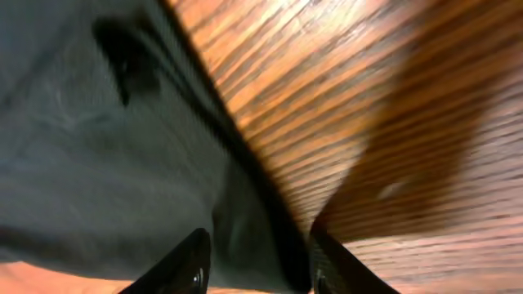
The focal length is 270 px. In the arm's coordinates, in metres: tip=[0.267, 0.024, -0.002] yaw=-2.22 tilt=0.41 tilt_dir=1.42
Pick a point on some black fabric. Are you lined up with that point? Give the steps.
Black fabric: at (131, 170)
Where the gripper would land: (263, 232)
Gap right in the image ≈ -0.058 m
Gap up in the image ≈ 0.012 m
Image right, in the arm's axes = (cos(yaw), sin(yaw)) = (cos(-2.22), sin(-2.22)) = (-0.605, -0.797)
Image up, in the arm's axes = (-sin(yaw), cos(yaw)) = (0.797, -0.605)
Move = gap right × image right + gap up × image up = -0.058 × (-0.605, -0.797) + 0.012 × (0.797, -0.605) = (0.045, 0.039) m
New position = tip + move = (0.267, 0.024) + (0.045, 0.039) = (0.312, 0.063) m
Length of the move = √(0.045² + 0.039²) = 0.060 m
Lined up (within 0.02 m)? 0.060 ≥ 0.02, so no
